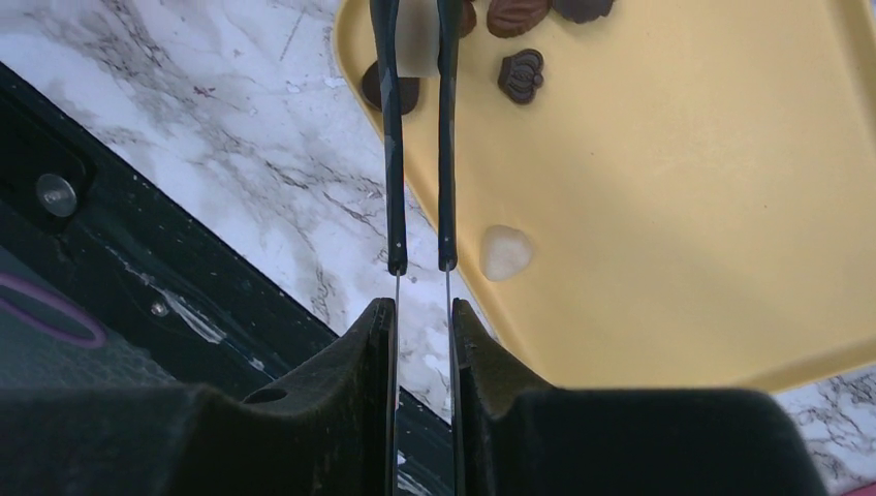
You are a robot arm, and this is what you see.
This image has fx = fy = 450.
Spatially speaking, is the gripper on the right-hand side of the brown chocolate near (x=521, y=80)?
No
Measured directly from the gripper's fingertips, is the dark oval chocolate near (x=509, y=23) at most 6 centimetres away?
No
